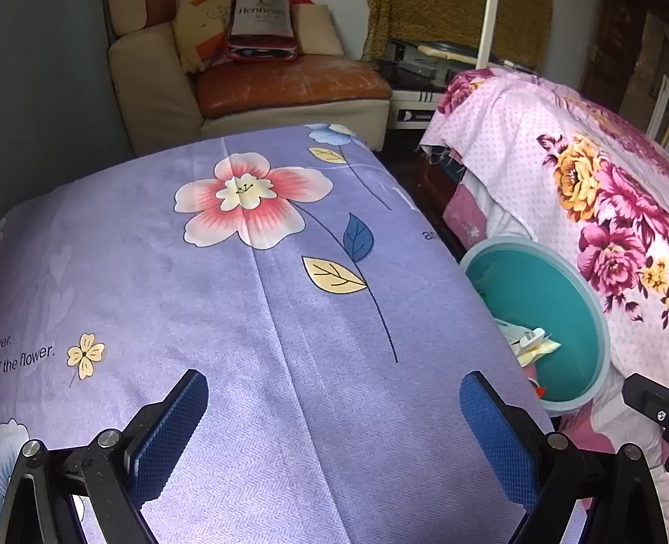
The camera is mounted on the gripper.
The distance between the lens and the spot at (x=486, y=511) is 133 mm.
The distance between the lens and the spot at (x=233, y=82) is 837 mm.
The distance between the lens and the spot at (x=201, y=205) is 298 mm.
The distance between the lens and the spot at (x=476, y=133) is 537 mm.
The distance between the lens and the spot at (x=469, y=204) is 651 mm.
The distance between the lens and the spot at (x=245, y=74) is 872 mm.
